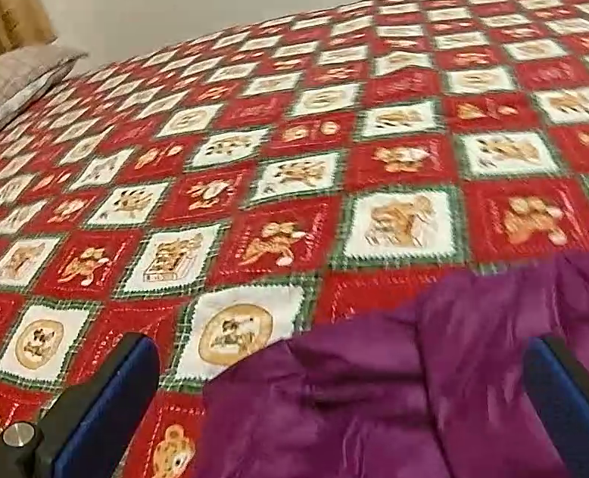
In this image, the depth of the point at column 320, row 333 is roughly 24.2 centimeters.
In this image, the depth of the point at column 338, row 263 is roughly 31.4 centimeters.
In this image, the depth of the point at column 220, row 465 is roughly 19.5 centimeters.
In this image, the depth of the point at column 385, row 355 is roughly 22.2 centimeters.
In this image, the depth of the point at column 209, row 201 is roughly 43.8 centimeters.
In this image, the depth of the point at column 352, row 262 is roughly 31.0 centimeters.
